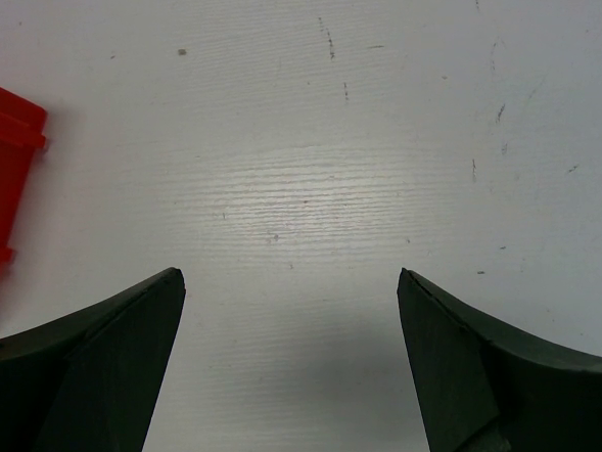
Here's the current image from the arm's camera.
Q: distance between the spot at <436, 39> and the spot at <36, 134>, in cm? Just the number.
29.9

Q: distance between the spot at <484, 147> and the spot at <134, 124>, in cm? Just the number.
25.5

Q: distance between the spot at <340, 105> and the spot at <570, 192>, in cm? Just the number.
16.6

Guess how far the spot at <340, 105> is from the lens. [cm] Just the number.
28.7

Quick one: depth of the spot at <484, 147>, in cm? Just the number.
27.2

